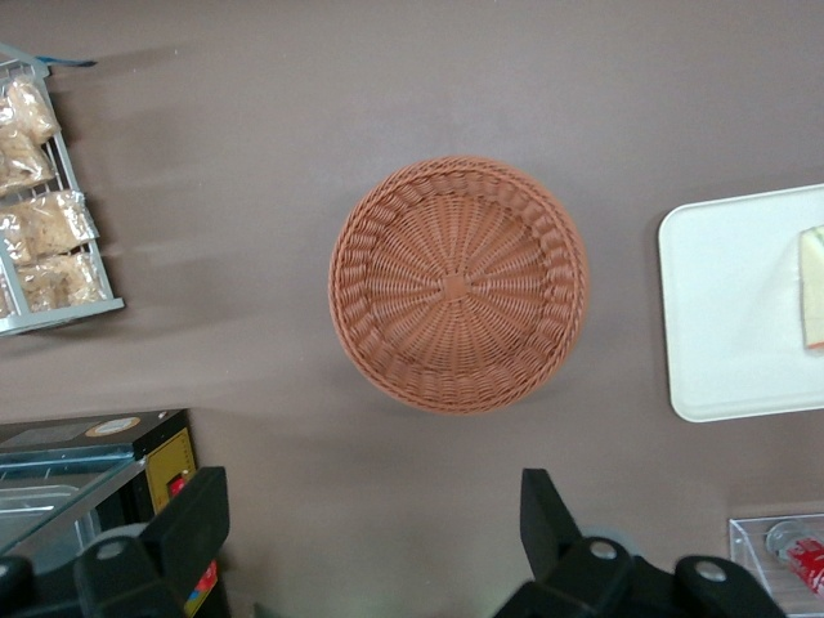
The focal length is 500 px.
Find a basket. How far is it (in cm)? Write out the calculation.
Pixel: (458, 282)
Endpoints: (330, 285), (587, 285)
Apparent span = 587 − 330 = 257 px
True span ≈ 29.0 cm
Distance from the camera = focal length × true span / apparent span = 500 × 29.0 / 257 = 56.4 cm
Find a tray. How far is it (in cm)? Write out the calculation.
Pixel: (739, 359)
Endpoints: (740, 197), (755, 415)
Apparent span = √((755 − 740)² + (415 − 197)²) = 219 px
True span ≈ 26.6 cm
Distance from the camera = focal length × true span / apparent span = 500 × 26.6 / 219 = 60.7 cm
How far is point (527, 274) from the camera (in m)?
0.597
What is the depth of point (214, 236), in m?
0.637
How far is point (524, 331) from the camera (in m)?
0.607
